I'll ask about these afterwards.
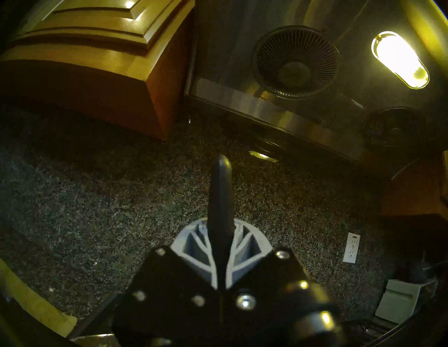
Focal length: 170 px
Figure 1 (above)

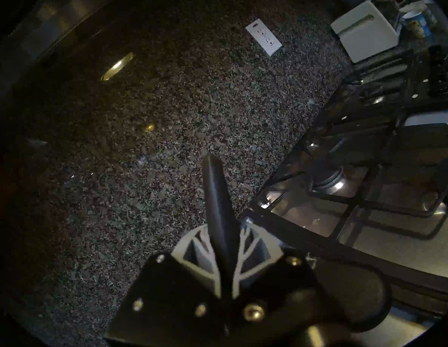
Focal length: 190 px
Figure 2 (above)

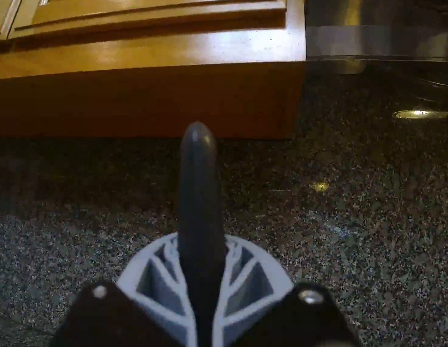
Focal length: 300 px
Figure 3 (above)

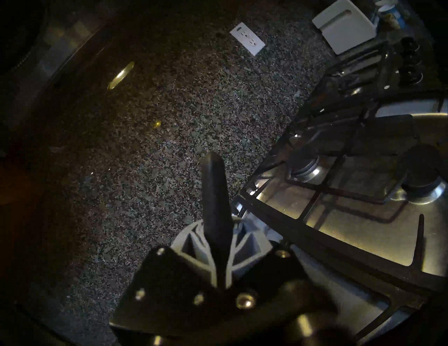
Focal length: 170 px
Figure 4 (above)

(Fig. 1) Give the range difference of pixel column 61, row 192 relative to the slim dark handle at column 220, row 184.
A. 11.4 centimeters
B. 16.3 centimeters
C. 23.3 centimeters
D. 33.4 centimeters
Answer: D
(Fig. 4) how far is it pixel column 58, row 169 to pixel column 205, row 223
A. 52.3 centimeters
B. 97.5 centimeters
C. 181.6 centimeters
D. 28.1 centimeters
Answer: A
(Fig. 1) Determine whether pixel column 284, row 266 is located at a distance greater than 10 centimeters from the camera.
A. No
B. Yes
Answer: A
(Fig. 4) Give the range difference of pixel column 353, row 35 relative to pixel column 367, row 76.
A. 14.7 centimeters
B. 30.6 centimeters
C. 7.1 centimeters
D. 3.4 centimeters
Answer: A
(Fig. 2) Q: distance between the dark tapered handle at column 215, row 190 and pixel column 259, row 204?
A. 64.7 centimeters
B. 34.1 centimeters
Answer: B
